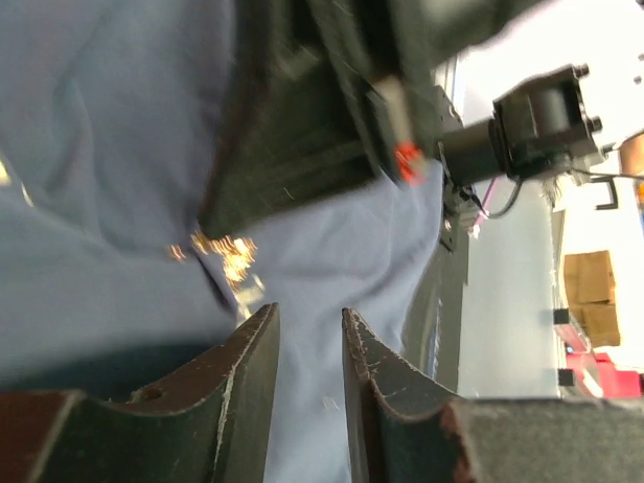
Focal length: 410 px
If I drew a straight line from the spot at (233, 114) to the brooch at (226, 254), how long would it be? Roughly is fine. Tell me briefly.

Somewhere around 3 inches.

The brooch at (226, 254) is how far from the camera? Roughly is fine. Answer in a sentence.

That's 8 inches.

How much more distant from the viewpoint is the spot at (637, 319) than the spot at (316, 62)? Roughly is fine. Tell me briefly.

73 inches.

